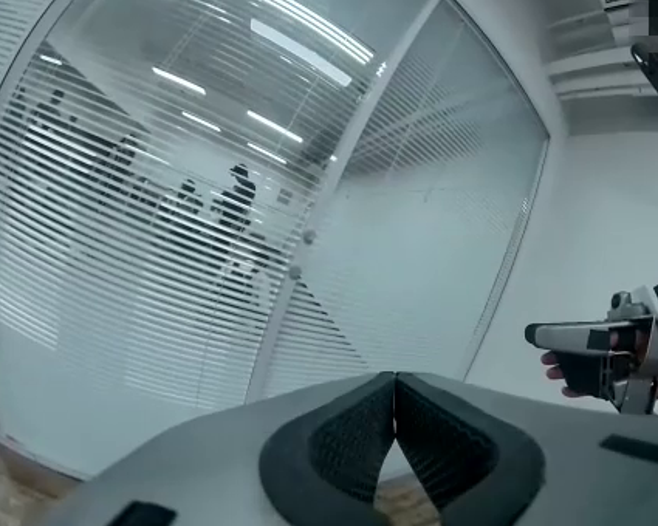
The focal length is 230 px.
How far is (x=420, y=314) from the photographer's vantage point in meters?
0.88

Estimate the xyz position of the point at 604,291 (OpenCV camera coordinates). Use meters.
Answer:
(1.279, 0.154, 0.616)

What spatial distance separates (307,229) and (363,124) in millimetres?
364

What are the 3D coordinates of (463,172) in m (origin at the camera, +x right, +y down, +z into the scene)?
(0.531, -0.377, 0.801)

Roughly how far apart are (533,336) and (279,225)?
620 mm

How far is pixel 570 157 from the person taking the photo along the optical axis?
0.92m

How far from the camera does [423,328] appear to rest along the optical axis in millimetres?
898

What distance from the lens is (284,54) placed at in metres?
0.54

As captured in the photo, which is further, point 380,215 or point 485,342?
point 485,342

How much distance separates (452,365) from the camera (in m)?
1.02

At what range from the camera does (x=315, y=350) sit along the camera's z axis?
763 millimetres

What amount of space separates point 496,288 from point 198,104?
4.650 feet

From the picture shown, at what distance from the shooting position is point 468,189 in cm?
82.5

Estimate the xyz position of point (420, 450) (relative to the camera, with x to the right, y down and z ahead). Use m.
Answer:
(0.033, 0.080, 0.077)

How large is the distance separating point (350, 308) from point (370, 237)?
24.7 cm

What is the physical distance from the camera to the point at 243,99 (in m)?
0.55

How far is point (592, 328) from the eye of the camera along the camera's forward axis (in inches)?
4.81

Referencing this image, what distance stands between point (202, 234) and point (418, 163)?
70.8 centimetres

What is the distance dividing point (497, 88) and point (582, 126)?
976mm

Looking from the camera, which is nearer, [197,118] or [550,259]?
[197,118]

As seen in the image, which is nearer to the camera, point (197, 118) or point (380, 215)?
point (197, 118)
